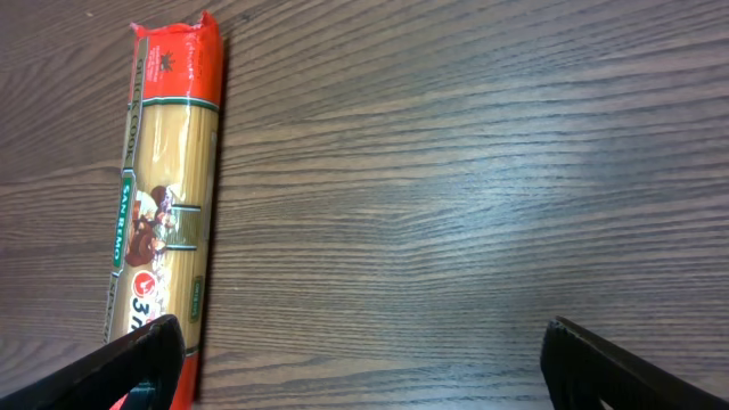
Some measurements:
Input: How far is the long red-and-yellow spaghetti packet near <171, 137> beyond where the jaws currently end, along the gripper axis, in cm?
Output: 18.3
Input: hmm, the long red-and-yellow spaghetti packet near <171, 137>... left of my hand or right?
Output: left
